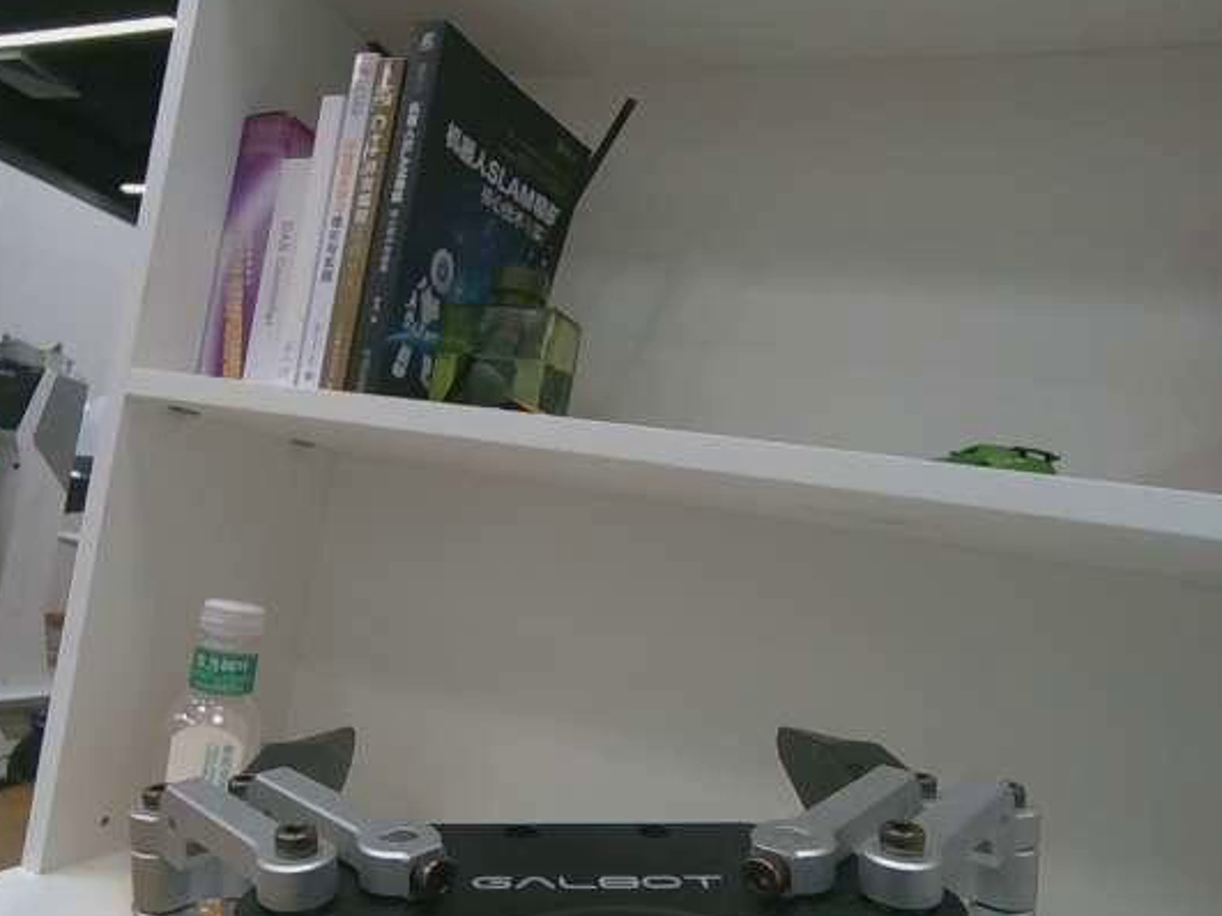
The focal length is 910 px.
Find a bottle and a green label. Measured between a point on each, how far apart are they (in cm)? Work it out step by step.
Bottle: at (212, 721), depth ≈ 57.1 cm
Green label: at (219, 673), depth ≈ 57.8 cm
Difference across the image ≈ 2.9 cm
Depth difference = 57.8 − 57.1 = 0.7 cm
Total distance = √(difference across the image² + depth difference²) = √(2.9² + 0.7²) = 3.0 cm
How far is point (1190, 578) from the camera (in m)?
0.52
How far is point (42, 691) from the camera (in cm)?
272.5
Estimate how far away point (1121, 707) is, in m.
0.57
